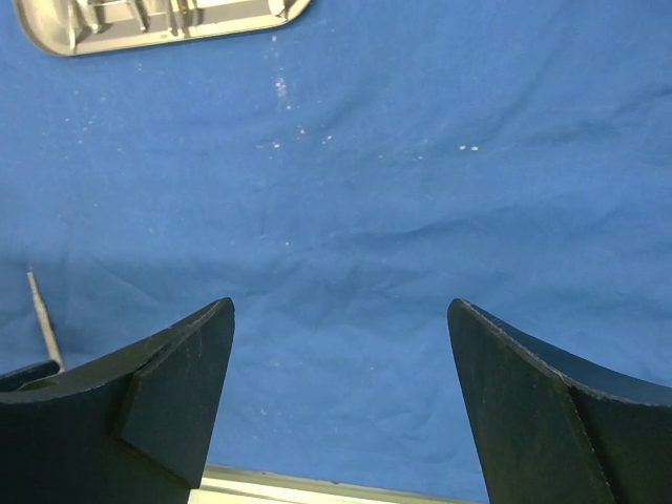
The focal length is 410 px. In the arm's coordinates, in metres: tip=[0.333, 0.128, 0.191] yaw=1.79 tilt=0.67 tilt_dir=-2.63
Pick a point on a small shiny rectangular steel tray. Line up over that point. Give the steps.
Small shiny rectangular steel tray: pixel (64, 26)
Going straight down, the gripper lands at: (393, 230)
Gap right in the image ≈ -0.263 m
Gap up in the image ≈ 0.154 m
Image right, in the arm's axes = (cos(yaw), sin(yaw)) = (cos(1.79), sin(1.79)) = (-0.217, 0.976)
Image up, in the arm's axes = (-sin(yaw), cos(yaw)) = (-0.976, -0.217)
Move = gap right × image right + gap up × image up = -0.263 × (-0.217, 0.976) + 0.154 × (-0.976, -0.217) = (-0.093, -0.290) m
Goal = tip + move = (0.333, 0.128) + (-0.093, -0.290) = (0.240, -0.162) m
Distance to move = √((-0.093)² + (-0.290)²) = 0.305 m
Lined up to begin with (within 0.02 m)? 0.305 ≥ 0.02, so no
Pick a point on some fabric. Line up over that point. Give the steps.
Fabric: pixel (351, 168)
Going straight down, the gripper lands at: (393, 230)
Gap right in the image ≈ -0.032 m
Gap up in the image ≈ 0.045 m
Image right, in the arm's axes = (cos(yaw), sin(yaw)) = (cos(1.79), sin(1.79)) = (-0.217, 0.976)
Image up, in the arm's axes = (-sin(yaw), cos(yaw)) = (-0.976, -0.217)
Move = gap right × image right + gap up × image up = -0.032 × (-0.217, 0.976) + 0.045 × (-0.976, -0.217) = (-0.037, -0.041) m
Goal = tip + move = (0.333, 0.128) + (-0.037, -0.041) = (0.296, 0.087) m
Distance to move = √((-0.037)² + (-0.041)²) = 0.055 m
Lined up to begin with (within 0.02 m)? 0.055 ≥ 0.02, so no
